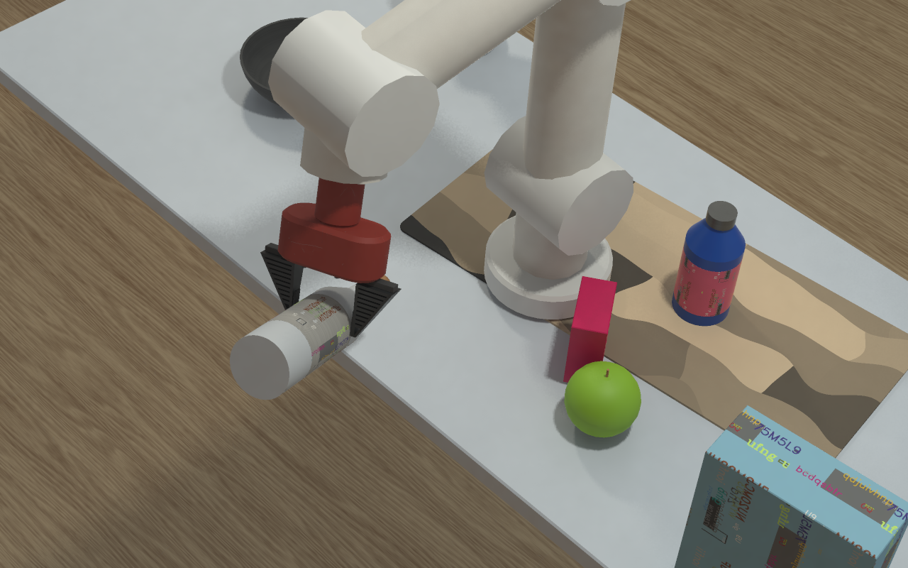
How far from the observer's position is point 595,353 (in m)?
1.554

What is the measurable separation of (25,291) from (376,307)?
147.7 cm

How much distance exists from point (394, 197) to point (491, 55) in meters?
0.285

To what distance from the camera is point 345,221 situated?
1410 mm

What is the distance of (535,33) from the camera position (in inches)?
57.36

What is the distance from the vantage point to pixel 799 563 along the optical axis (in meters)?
1.271

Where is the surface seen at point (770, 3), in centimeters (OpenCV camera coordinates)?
(68.6, -60.8, 342.5)

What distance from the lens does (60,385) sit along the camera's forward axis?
2605mm

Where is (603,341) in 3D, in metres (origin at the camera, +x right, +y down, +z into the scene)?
(0.146, 0.056, 1.539)

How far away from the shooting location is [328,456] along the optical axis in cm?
253.0

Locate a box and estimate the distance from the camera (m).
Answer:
[589,324], 1.537 m

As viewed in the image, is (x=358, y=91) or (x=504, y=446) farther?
(x=504, y=446)

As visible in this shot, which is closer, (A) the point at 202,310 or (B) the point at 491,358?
(B) the point at 491,358

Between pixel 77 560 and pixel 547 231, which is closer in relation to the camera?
pixel 547 231

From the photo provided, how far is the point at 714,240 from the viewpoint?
158.1 cm

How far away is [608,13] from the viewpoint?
140.2 centimetres

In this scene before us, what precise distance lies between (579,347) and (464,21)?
14.69 inches

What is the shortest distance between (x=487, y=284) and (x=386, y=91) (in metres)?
0.401
